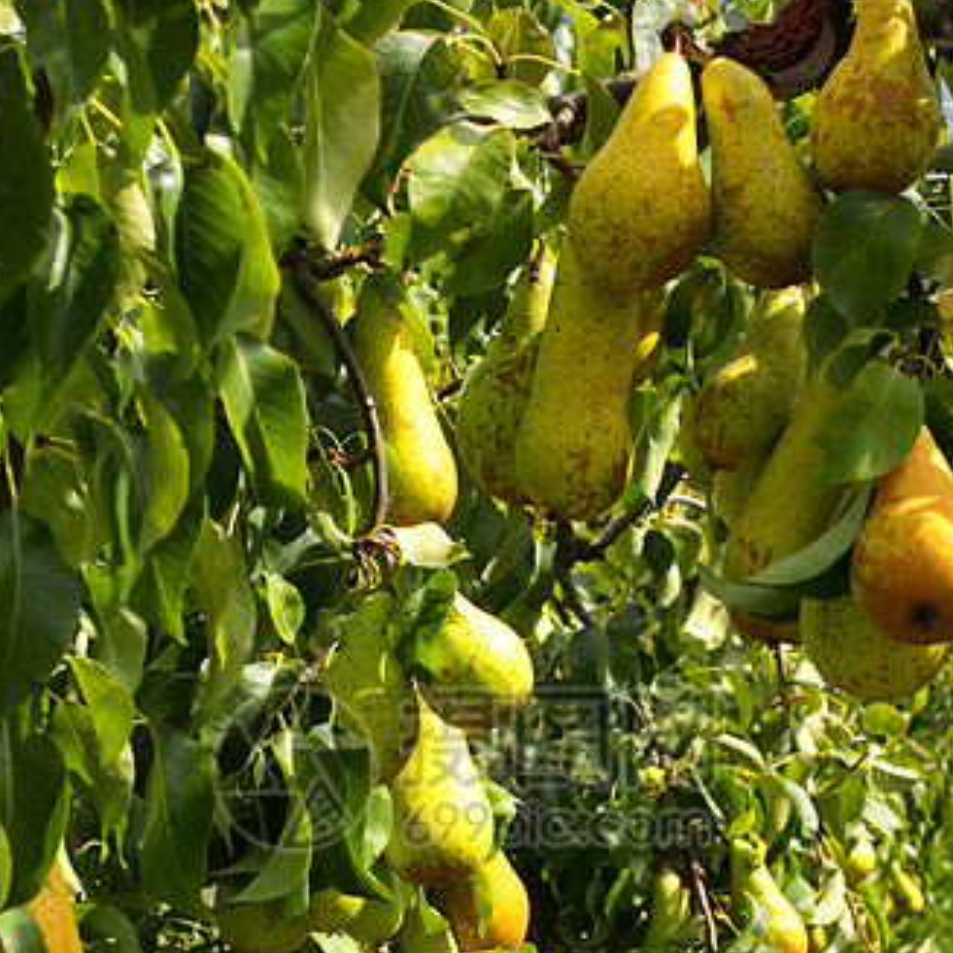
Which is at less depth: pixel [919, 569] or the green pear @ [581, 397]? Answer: pixel [919, 569]
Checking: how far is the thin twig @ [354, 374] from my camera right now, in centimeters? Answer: 108.3 centimeters
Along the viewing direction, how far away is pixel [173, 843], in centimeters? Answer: 98.0 centimeters
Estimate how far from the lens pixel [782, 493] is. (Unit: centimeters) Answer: 106.6 centimeters
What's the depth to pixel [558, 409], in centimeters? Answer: 115.9 centimeters
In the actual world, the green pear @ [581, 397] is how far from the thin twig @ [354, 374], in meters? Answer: 0.126 meters
